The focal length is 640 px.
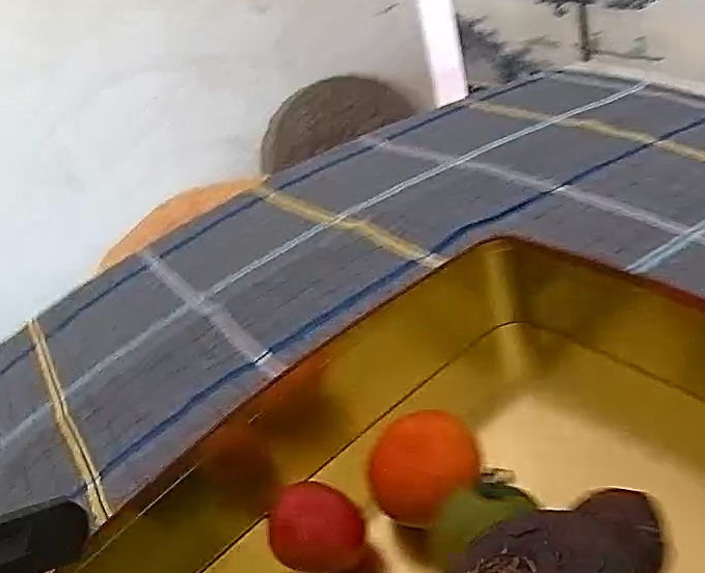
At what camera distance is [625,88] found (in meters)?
0.567

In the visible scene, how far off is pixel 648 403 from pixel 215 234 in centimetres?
36.6

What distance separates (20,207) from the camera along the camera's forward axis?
4.925ft

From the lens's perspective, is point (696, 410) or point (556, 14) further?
point (556, 14)

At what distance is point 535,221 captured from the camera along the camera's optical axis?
376 millimetres

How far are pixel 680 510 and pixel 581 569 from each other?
11.9cm

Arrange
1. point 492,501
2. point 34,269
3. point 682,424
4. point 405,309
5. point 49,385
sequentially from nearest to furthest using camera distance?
point 492,501, point 682,424, point 405,309, point 49,385, point 34,269

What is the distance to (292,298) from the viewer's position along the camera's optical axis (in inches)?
14.88

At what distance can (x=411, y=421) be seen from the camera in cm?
21.2

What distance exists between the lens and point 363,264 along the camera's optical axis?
0.386m

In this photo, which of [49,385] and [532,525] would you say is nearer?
[532,525]

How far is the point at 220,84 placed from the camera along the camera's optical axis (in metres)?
1.626

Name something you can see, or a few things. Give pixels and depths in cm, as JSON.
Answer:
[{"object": "tray", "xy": [696, 351], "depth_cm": 21.1}]

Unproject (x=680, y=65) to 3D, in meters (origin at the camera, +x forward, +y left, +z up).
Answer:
(1.128, -0.619, 0.485)

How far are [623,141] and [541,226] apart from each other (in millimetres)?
149

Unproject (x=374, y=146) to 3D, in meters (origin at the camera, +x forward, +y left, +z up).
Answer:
(0.568, -0.015, 0.126)

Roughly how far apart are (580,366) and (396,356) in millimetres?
79

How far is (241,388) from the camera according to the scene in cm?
31.9
